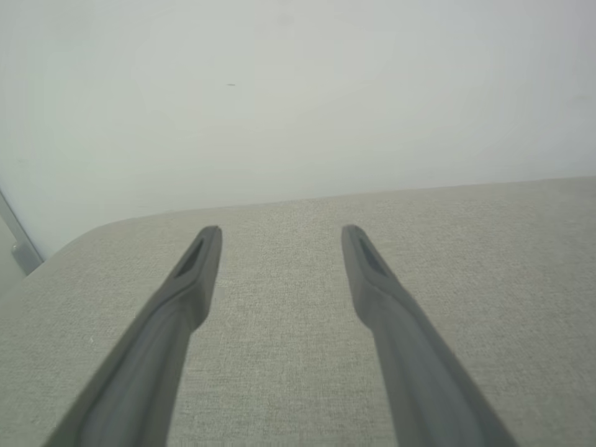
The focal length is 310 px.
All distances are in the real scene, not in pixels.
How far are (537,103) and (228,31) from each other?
1.910 feet

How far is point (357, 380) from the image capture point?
0.673ft

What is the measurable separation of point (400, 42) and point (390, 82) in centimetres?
6.6

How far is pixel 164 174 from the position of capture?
653mm

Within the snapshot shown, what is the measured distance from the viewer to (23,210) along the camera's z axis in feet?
2.373

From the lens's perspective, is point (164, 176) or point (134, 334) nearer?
point (134, 334)

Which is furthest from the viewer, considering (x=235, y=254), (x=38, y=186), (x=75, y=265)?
(x=38, y=186)

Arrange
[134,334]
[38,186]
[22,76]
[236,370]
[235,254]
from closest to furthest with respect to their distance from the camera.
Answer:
[134,334] < [236,370] < [235,254] < [22,76] < [38,186]

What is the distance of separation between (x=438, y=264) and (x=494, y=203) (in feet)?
0.502

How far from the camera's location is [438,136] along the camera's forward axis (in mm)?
586

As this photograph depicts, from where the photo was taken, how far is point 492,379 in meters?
0.193

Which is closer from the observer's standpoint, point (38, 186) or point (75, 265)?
point (75, 265)

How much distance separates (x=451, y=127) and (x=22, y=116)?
2.878 ft

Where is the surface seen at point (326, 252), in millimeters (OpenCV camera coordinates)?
(32, 31, 327)

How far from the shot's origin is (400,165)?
2.029 ft

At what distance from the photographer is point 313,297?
272mm

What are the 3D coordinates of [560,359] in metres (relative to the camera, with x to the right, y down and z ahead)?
(0.175, 0.090, 0.196)

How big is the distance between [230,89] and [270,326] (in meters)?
0.467

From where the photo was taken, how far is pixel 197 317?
0.278 ft

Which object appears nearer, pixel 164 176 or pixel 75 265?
pixel 75 265

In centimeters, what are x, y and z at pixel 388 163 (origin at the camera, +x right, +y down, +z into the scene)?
(18.7, -12.3, 61.7)

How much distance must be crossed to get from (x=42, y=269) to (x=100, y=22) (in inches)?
17.08

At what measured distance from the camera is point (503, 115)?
56.1 centimetres
